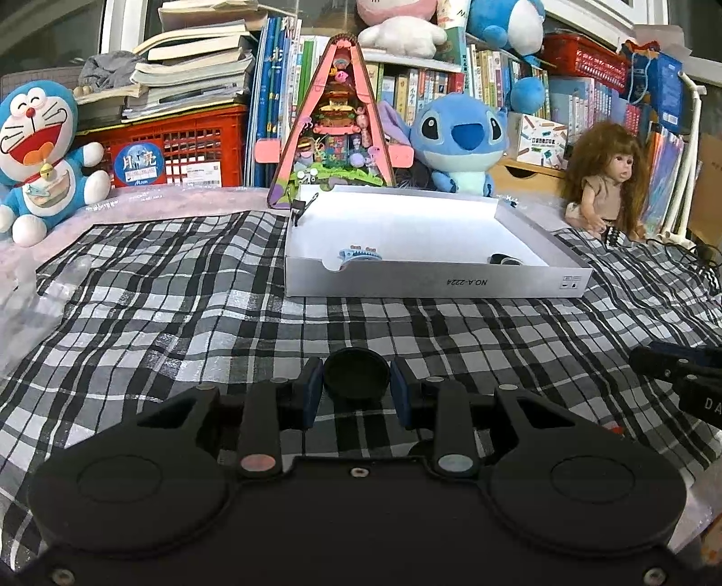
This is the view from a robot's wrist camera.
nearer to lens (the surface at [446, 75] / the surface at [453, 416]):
surface at [453, 416]
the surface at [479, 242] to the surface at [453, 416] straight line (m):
0.346
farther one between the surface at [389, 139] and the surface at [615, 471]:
surface at [389, 139]
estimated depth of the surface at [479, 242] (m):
0.391
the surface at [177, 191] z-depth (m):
0.458
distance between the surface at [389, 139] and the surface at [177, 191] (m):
0.339
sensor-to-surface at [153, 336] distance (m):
0.203
